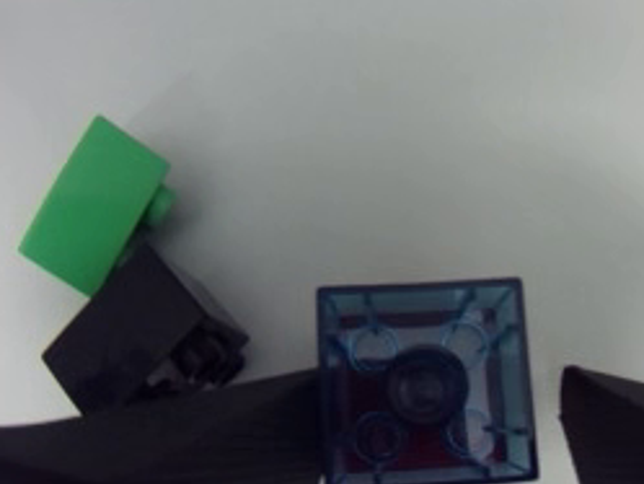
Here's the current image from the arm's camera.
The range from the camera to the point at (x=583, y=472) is 8.8 cm.
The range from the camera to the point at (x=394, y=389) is 9.2 cm.
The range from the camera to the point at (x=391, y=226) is 13.5 cm.
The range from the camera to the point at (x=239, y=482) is 7.0 cm.
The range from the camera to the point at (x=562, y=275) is 12.6 cm.
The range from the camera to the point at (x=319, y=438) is 9.6 cm.
